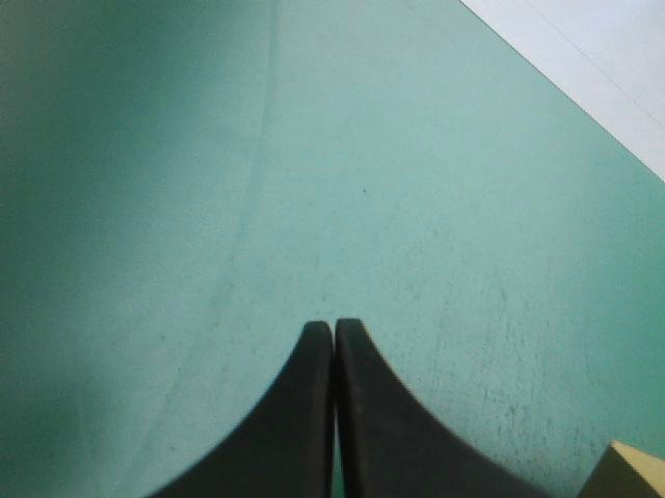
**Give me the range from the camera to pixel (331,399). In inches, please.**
3.9

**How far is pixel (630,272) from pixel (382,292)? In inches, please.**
12.3

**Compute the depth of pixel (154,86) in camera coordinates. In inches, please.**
11.8

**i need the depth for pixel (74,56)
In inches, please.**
11.0

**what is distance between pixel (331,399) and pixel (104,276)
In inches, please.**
7.5

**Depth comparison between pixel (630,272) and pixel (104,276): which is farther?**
pixel (630,272)

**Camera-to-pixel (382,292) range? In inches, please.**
13.5

